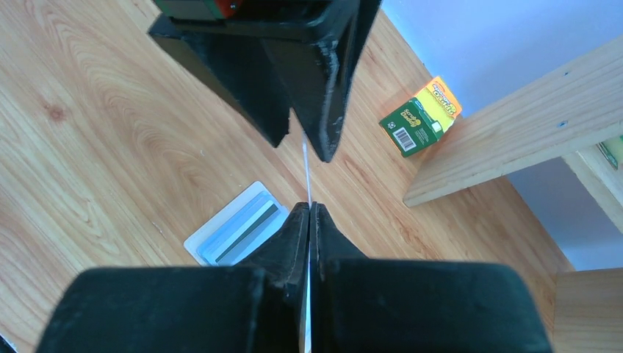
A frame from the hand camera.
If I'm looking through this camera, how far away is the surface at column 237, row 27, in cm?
around 9.1 centimeters
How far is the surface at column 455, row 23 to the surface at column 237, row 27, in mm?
around 640 millimeters
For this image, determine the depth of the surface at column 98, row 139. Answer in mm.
around 282 millimeters
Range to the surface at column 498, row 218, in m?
around 0.591 meters
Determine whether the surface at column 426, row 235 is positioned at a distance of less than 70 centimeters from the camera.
yes
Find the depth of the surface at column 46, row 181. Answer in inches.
around 9.9 inches
